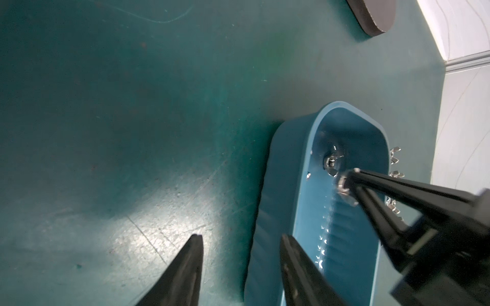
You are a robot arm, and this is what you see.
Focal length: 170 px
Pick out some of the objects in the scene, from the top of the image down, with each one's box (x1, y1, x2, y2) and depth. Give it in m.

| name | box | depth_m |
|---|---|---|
| dark brown object | [347, 0, 396, 36] | 0.268 |
| blue plastic bin | [244, 101, 389, 306] | 0.137 |

